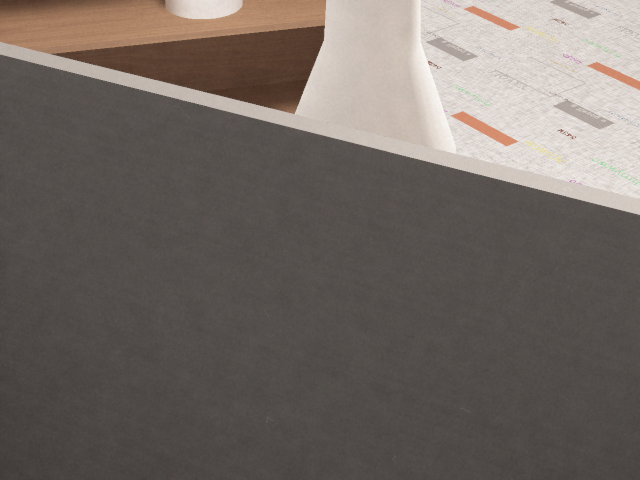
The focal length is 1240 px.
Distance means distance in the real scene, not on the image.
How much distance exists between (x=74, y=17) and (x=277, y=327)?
1.134 m

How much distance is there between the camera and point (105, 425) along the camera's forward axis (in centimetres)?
35.3

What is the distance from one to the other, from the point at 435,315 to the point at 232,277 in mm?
53

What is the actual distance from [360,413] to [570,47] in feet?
7.225

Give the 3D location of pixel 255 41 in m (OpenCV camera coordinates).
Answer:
(-0.080, -0.245, 1.539)

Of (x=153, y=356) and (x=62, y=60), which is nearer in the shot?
(x=62, y=60)

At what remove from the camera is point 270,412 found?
31.8cm

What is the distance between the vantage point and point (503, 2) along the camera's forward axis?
260.2 cm

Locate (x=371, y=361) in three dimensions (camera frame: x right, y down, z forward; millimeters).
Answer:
(12, 29, 292)

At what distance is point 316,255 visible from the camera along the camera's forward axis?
28.4cm

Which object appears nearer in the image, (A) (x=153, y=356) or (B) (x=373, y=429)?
(B) (x=373, y=429)

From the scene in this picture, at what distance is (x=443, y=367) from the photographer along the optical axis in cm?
28.3

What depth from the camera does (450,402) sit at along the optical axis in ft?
0.941

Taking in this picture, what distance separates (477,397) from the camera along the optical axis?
28.2 cm

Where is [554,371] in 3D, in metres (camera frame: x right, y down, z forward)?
(0.050, 0.028, 0.268)

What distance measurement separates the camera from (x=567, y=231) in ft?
0.818

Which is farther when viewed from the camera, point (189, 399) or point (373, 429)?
point (189, 399)

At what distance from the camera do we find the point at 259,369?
312mm

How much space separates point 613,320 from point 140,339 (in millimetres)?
130

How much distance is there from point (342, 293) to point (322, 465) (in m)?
0.056

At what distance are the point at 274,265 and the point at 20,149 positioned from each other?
0.074 meters
